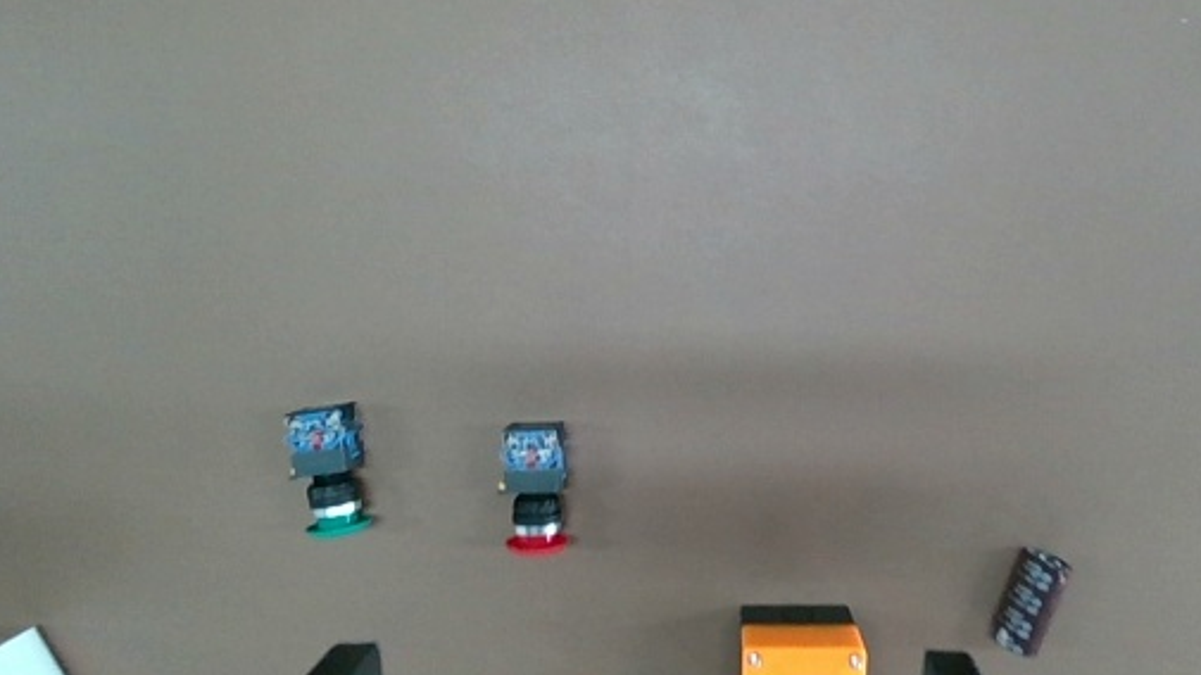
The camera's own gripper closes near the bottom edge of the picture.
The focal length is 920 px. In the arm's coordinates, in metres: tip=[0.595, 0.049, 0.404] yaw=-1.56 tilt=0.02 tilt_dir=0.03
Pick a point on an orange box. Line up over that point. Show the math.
Orange box: pixel (802, 650)
Going straight down, the gripper lands at: (698, 373)
Error right in the image ≈ 0.059 m
Error up in the image ≈ -0.157 m
Image right, in the arm's axes = (cos(yaw), sin(yaw)) = (cos(-1.56), sin(-1.56)) = (0.011, -1.000)
Image up, in the arm's axes = (-sin(yaw), cos(yaw)) = (1.000, 0.011)
Move = error right × image right + error up × image up = 0.059 × (0.011, -1.000) + (-0.157) × (1.000, 0.011) = (-0.156, -0.061) m
Target = tip + move = (0.595, 0.049) + (-0.156, -0.061) = (0.439, -0.012) m
Distance to move = √((-0.156)² + (-0.061)²) = 0.168 m
Lined up before the move (within 0.02 m)? 0.168 ≥ 0.02, so no
